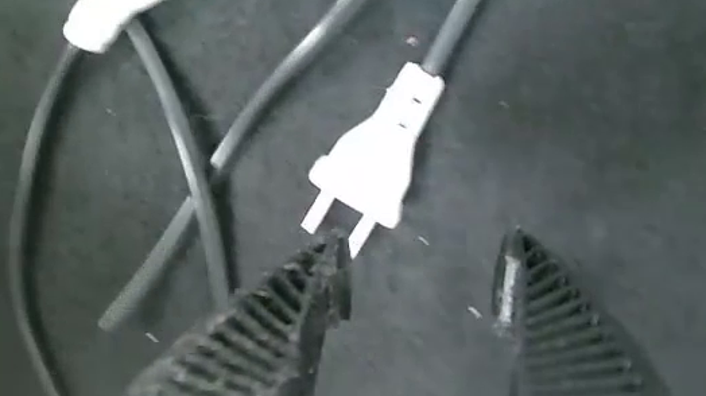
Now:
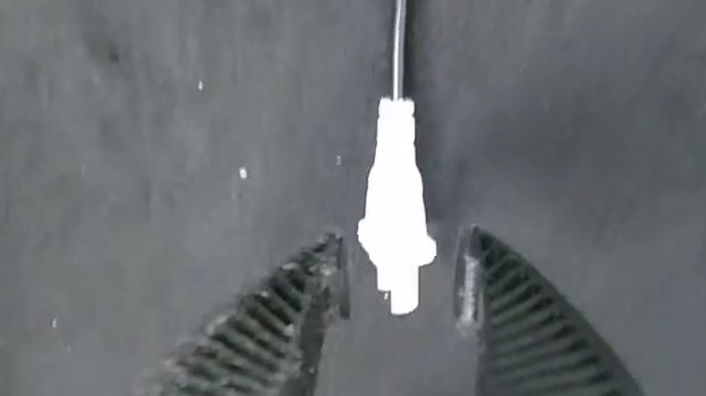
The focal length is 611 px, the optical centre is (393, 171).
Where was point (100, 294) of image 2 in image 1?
out of view
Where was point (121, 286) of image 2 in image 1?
out of view
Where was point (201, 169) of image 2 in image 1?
[433, 308]
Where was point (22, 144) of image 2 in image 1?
hidden
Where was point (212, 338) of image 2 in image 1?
on the gripper
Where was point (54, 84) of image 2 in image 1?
hidden
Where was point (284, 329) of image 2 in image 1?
on the gripper
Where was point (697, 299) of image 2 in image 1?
out of view
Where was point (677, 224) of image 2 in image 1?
out of view
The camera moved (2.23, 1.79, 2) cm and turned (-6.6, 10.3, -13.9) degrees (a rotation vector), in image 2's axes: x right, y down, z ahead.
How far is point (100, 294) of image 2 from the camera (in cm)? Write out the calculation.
Match in image 1: out of view, so can't triangulate
Depth ≈ 17.8 cm
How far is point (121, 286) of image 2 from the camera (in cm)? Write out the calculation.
Match in image 1: out of view, so can't triangulate
Depth ≈ 17.6 cm
